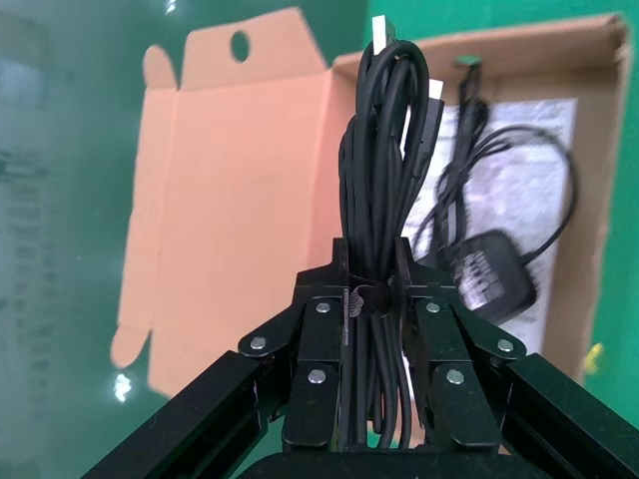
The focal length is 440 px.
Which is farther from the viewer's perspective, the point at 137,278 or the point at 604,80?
the point at 137,278

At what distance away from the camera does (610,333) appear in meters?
0.217

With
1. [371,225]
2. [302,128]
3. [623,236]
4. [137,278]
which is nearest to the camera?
[371,225]

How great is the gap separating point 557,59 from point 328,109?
13.9 centimetres

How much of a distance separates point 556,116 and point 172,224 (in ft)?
1.058

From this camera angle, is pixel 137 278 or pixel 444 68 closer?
pixel 444 68

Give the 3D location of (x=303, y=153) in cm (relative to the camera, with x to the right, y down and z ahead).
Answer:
(-1.1, -6.0, 30.6)

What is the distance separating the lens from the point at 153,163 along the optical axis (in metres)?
0.429

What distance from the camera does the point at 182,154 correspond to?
40.0 cm

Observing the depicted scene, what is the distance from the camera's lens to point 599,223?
216 millimetres

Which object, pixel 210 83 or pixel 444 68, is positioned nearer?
pixel 444 68

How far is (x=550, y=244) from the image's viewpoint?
234 millimetres

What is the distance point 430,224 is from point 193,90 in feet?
0.818

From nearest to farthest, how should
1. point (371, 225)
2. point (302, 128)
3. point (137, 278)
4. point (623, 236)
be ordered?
point (371, 225), point (623, 236), point (302, 128), point (137, 278)

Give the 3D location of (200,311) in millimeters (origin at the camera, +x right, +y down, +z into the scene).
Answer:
(-101, 62, 377)

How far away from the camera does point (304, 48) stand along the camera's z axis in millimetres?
310

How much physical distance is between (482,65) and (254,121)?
0.570 feet

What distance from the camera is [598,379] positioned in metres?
0.220

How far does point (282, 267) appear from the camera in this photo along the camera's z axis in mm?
318

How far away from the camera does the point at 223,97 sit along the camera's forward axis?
36.5cm

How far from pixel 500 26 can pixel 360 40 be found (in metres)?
0.104

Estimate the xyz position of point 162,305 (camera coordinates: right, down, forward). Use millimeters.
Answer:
(-145, 62, 412)
